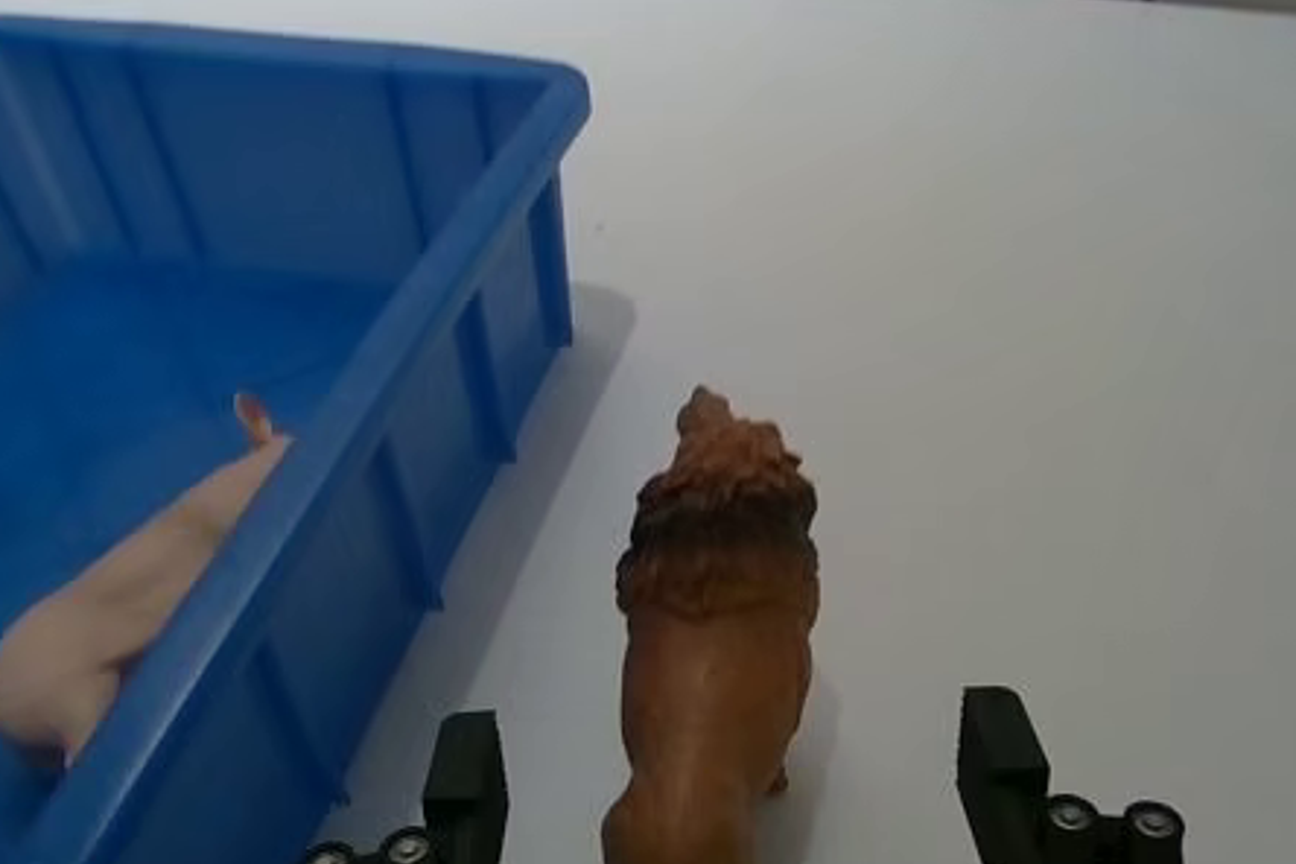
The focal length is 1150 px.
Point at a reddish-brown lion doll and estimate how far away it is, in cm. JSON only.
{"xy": [710, 649], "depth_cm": 17.9}
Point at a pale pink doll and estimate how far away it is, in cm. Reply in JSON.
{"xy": [135, 599], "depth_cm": 21.4}
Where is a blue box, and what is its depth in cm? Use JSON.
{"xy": [211, 48], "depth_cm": 29.6}
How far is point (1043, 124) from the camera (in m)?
0.40
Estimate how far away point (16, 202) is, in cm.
32.2
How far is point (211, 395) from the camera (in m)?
0.30
